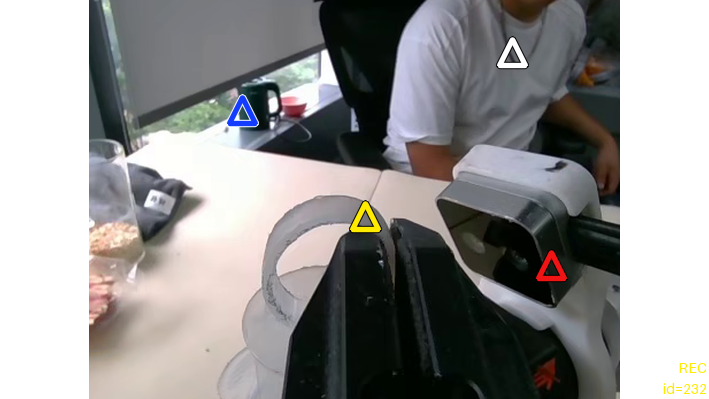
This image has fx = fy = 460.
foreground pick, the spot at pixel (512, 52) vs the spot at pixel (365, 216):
the spot at pixel (365, 216)
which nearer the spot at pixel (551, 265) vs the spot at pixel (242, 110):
the spot at pixel (551, 265)
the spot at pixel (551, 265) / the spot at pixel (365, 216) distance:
6.8 centimeters
